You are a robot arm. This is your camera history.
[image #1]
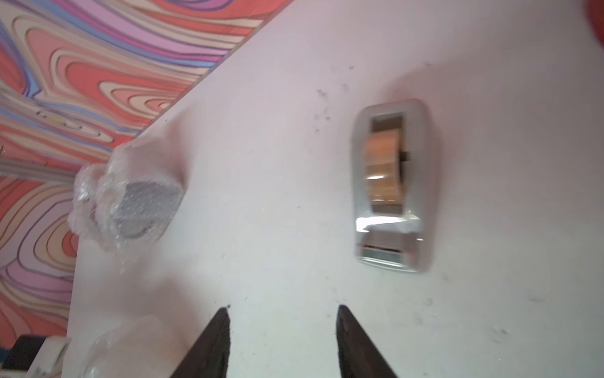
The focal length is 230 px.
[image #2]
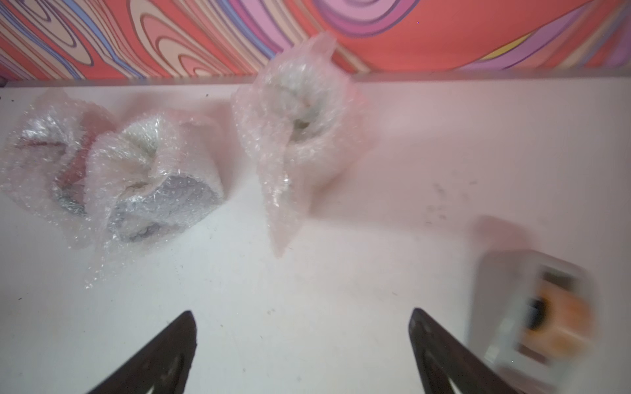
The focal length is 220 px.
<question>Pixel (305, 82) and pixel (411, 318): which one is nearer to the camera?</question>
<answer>Pixel (411, 318)</answer>
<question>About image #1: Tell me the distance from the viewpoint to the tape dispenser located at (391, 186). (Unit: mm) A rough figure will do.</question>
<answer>Around 161 mm</answer>
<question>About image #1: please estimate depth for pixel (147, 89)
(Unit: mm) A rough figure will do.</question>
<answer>Around 456 mm</answer>
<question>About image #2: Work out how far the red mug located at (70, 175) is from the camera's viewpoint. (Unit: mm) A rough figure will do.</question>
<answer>Around 210 mm</answer>
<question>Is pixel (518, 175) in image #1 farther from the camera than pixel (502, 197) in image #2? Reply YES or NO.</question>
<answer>NO</answer>
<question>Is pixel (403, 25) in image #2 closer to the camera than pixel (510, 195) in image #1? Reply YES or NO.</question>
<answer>NO</answer>
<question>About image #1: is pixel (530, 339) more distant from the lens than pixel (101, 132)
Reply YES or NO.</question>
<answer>NO</answer>
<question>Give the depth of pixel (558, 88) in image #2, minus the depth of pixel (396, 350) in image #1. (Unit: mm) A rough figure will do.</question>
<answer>83 mm</answer>
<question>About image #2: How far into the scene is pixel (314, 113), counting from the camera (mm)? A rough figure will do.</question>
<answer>Around 194 mm</answer>
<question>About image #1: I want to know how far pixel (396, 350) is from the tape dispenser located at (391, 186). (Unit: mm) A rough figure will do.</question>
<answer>Around 126 mm</answer>
